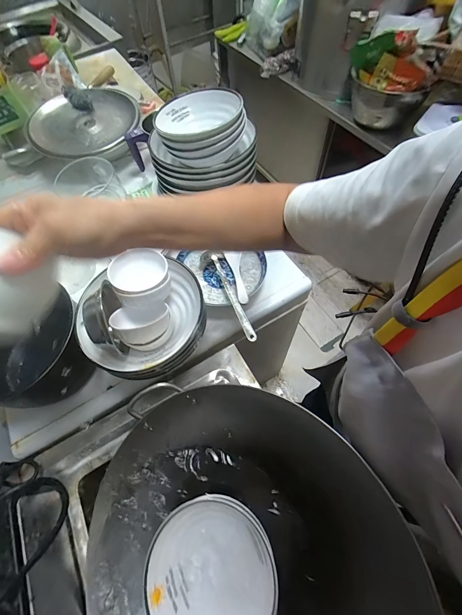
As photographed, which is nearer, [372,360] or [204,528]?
[372,360]

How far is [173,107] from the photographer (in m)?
0.592

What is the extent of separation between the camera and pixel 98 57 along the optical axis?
1231mm

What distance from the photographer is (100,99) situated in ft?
2.987

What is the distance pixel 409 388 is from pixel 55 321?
25.82 inches

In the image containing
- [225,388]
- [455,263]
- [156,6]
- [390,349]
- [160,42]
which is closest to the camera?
[455,263]

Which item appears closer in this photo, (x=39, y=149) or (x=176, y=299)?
(x=176, y=299)

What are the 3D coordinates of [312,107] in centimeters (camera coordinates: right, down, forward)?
(35.6, -87.7, 118.0)

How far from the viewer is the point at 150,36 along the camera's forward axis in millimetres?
1965

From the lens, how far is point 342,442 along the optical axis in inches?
13.36

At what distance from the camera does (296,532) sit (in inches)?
17.12

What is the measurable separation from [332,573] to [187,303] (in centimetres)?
48.5

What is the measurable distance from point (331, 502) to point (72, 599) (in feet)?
1.400

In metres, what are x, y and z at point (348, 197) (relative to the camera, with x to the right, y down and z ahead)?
(0.108, -0.102, 0.249)

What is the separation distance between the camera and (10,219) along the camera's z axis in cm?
21.6

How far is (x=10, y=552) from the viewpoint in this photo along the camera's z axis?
362 millimetres

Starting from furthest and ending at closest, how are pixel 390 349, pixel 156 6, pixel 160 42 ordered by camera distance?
pixel 160 42, pixel 156 6, pixel 390 349

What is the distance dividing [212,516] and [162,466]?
119mm

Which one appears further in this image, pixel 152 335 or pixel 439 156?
pixel 152 335

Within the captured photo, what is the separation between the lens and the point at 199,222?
0.298 m

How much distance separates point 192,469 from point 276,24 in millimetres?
1605

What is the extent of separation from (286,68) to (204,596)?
1.702 meters

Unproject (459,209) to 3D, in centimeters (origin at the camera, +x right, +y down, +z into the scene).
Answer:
(14.8, -6.4, 17.5)
